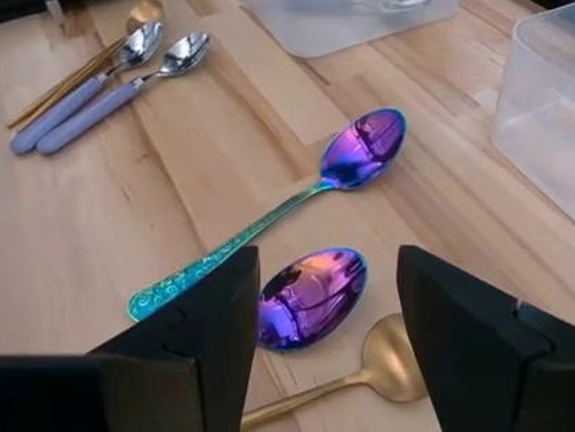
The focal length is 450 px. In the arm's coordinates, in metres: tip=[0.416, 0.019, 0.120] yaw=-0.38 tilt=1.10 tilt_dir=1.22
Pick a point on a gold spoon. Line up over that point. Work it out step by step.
Gold spoon: pixel (365, 366)
Spot straight below the gripper: (332, 415)
Gap right in the picture: about 0.017 m
Gap up in the picture: about 0.021 m
Picture right, in the arm's axes = (cos(yaw), sin(yaw)) = (cos(-0.38), sin(-0.38)) = (0.929, -0.371)
Picture up, in the arm's axes = (-sin(yaw), cos(yaw)) = (0.371, 0.929)
Move = gap right * picture right + gap up * picture up = 0.017 * (0.929, -0.371) + 0.021 * (0.371, 0.929) = (0.024, 0.013) m
Goal = tip + move = (0.416, 0.019) + (0.024, 0.013) = (0.440, 0.032) m
Distance to move = sqrt(0.024^2 + 0.013^2) = 0.027 m
Lined up before the move (within 0.02 m)? 0.027 >= 0.02, so no
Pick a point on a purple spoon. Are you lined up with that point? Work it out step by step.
Purple spoon: pixel (310, 296)
Spot straight below the gripper: (332, 415)
Gap right in the picture: about -0.009 m
Gap up in the picture: about 0.046 m
Picture right, in the arm's axes = (cos(yaw), sin(yaw)) = (cos(-0.38), sin(-0.38)) = (0.929, -0.371)
Picture up, in the arm's axes = (-sin(yaw), cos(yaw)) = (0.371, 0.929)
Move = gap right * picture right + gap up * picture up = -0.009 * (0.929, -0.371) + 0.046 * (0.371, 0.929) = (0.009, 0.046) m
Goal = tip + move = (0.416, 0.019) + (0.009, 0.046) = (0.425, 0.065) m
Distance to move = sqrt(0.009^2 + 0.046^2) = 0.047 m
Lined up (within 0.02 m)? 0.047 >= 0.02, so no
